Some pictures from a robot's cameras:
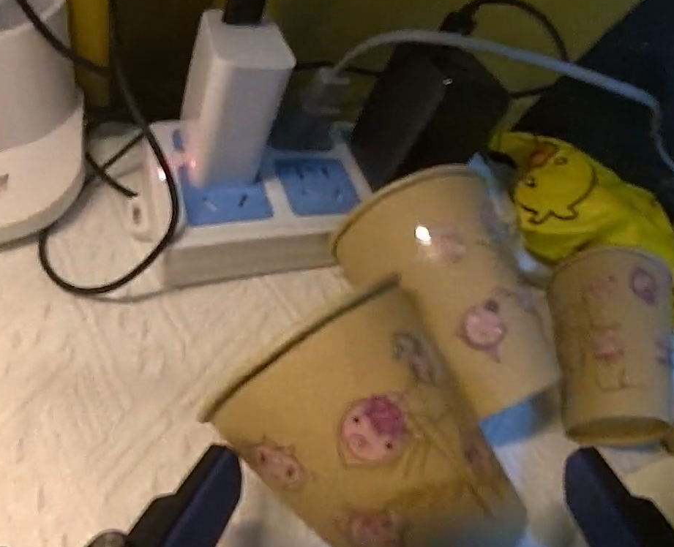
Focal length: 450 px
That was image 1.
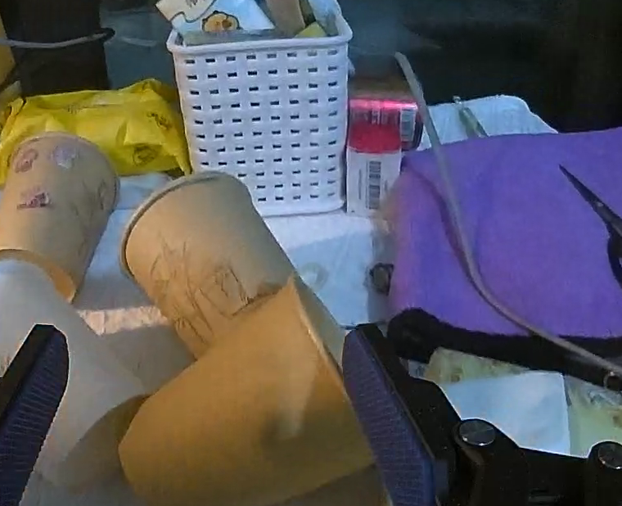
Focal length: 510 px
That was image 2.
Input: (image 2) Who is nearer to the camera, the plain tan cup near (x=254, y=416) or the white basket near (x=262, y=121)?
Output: The plain tan cup
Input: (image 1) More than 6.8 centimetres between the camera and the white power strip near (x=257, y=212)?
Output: Yes
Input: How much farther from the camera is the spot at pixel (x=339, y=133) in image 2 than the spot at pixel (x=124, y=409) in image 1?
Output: 15.2 centimetres
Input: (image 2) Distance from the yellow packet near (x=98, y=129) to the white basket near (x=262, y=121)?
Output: 10.0 centimetres
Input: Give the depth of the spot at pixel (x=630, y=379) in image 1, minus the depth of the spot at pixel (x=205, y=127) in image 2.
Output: -11.8 centimetres
